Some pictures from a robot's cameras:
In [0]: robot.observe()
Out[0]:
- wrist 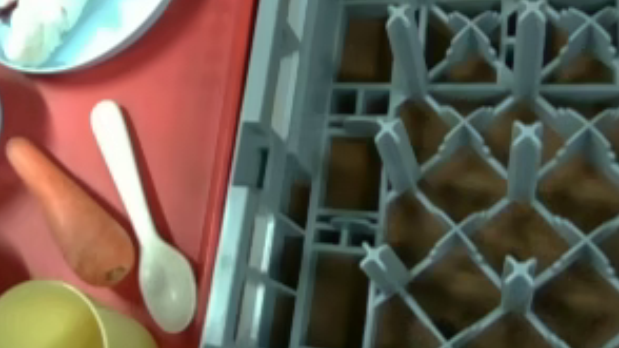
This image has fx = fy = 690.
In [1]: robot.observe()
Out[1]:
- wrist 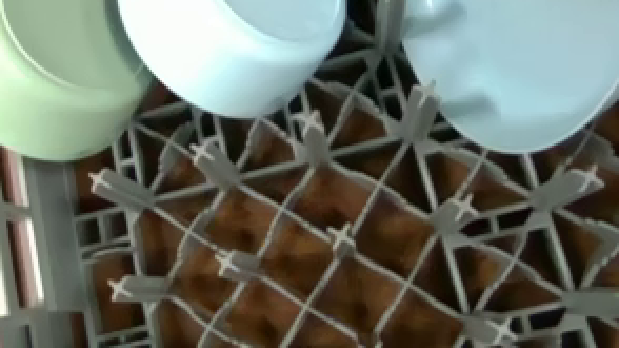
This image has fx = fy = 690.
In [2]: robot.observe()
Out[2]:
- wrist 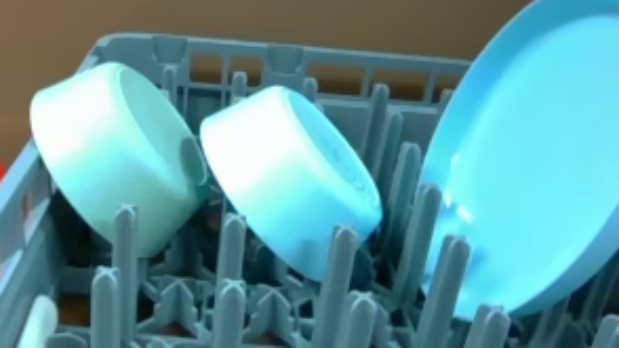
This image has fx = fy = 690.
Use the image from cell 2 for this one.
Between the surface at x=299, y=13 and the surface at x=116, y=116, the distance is 28 cm.
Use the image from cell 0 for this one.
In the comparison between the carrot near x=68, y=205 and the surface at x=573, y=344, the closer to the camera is the surface at x=573, y=344.
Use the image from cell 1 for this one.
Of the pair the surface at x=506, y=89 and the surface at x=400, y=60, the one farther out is the surface at x=400, y=60.
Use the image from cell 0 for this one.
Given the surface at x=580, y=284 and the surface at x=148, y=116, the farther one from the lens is the surface at x=148, y=116.
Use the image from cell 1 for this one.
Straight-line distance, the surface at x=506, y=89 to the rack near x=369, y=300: 13 cm.
